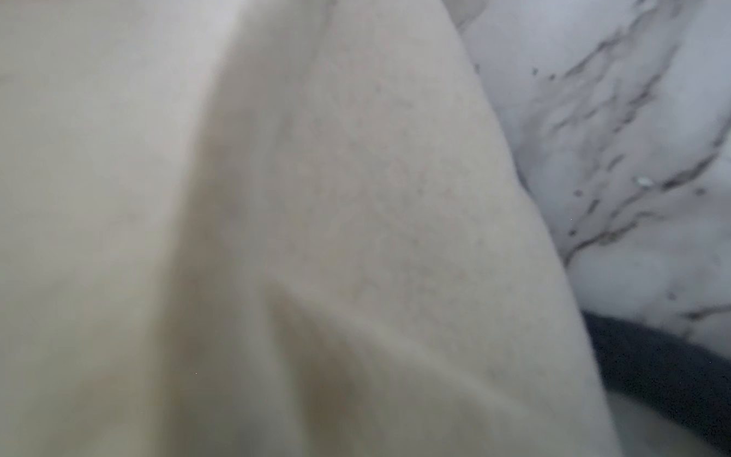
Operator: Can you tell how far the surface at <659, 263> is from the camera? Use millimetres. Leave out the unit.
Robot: 66
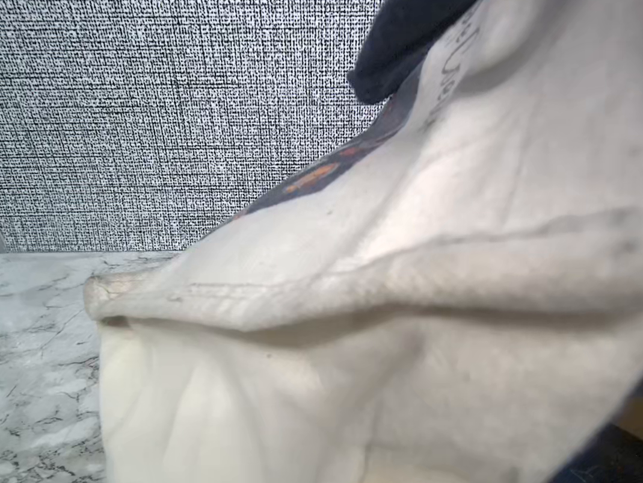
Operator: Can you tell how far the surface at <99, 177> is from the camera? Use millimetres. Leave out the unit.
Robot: 528
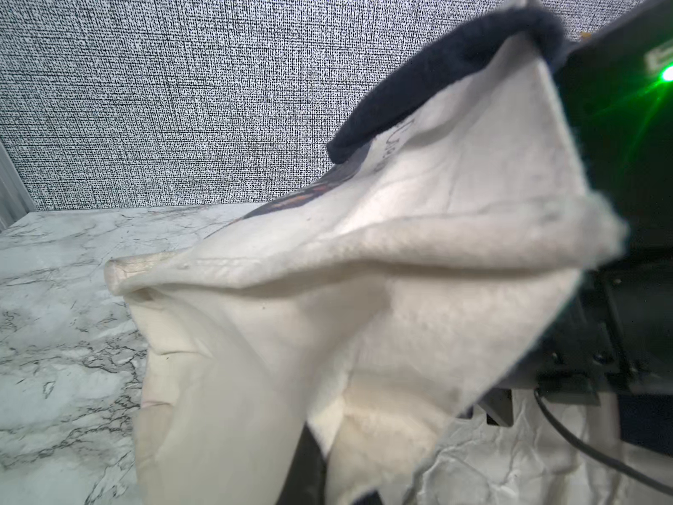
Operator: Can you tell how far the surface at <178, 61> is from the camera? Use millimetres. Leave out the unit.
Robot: 436
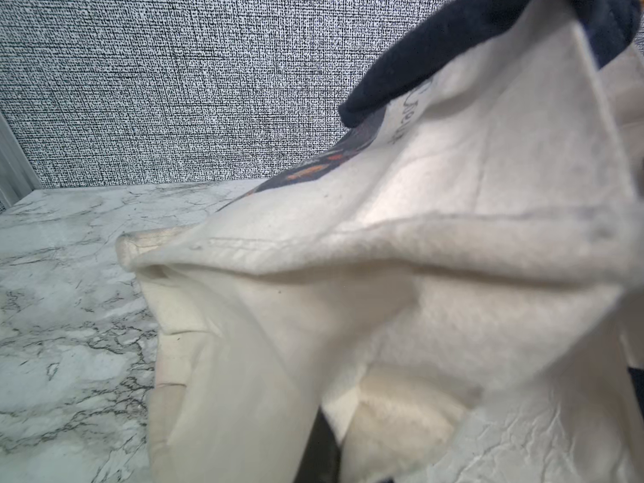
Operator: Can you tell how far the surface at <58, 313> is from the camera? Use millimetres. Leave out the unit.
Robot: 287
